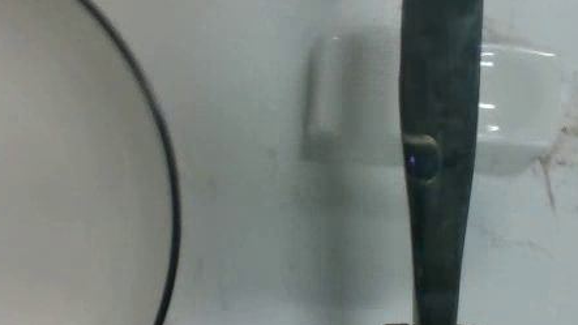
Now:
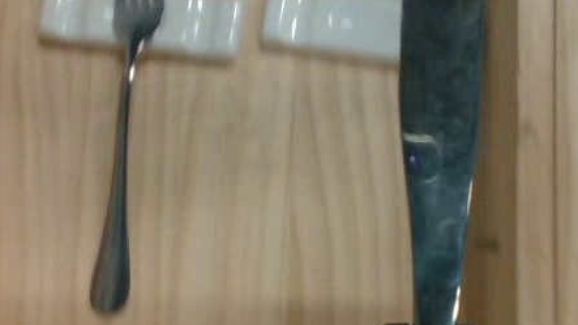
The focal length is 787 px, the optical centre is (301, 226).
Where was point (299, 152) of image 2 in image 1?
out of view
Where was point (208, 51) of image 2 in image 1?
out of view
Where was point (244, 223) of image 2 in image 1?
out of view
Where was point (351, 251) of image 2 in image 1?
out of view
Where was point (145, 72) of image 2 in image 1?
out of view
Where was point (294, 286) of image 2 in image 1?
out of view
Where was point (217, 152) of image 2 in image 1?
out of view
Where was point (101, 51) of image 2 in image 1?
out of view
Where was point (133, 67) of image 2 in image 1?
out of view
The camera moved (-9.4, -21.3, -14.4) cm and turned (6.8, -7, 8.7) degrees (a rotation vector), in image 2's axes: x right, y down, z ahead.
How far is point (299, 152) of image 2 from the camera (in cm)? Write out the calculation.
In image 1: out of view, so can't triangulate
Depth by eye ≈ 43.7 cm
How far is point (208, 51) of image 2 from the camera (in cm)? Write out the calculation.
In image 1: out of view, so can't triangulate
Depth by eye ≈ 44.5 cm
